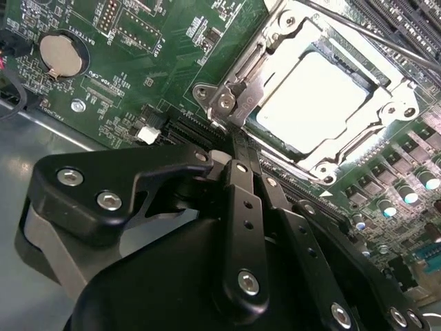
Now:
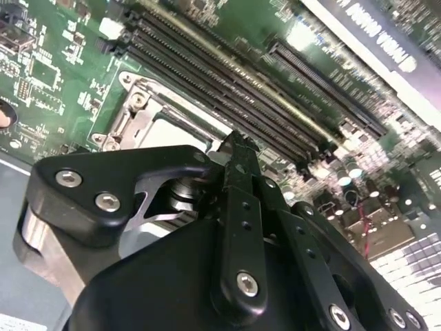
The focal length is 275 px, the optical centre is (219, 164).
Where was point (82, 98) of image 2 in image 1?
[194, 27]
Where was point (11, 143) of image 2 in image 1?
[73, 105]
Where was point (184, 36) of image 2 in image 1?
out of view
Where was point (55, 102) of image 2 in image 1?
[152, 35]
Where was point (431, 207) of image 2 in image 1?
out of view
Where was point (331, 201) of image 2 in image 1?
out of view
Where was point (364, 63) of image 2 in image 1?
out of view
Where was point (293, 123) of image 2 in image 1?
out of view
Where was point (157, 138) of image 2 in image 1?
[298, 85]
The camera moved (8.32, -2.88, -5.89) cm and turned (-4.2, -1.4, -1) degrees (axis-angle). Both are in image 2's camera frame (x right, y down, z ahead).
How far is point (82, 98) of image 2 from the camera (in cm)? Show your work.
Same point in image 1: (194, 27)
Lens distortion: small
Without the rotation = (194, 27) rotated by (4.2, 1.4, 1) degrees = (203, 1)
Parallax in x = 203 - 82 = 121 px
Pixels from centre = 203 - 219 = -16 px
Depth = (focal length * move right - pixels from centre * move ahead) / parallax = (275 * 8.32 - (-16) * (-5.89)) / 121 = (2288 - 94.24) / 121 = 2193.76 / 121 = 18.1 cm
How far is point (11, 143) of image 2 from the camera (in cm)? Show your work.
Same point in image 1: (73, 105)
Lens distortion: small
Without the rotation = (73, 105) rotated by (4.2, 1.4, 1) degrees = (80, 82)
Parallax in x = 80 - 11 = 69 px
Pixels from centre = 80 - 219 = -139 px
Depth = (focal length * move right - pixels from centre * move ahead) / parallax = (275 * 8.32 - (-139) * (-5.89)) / 69 = (2288 - 818.71) / 69 = 1469.29 / 69 = 21.3 cm
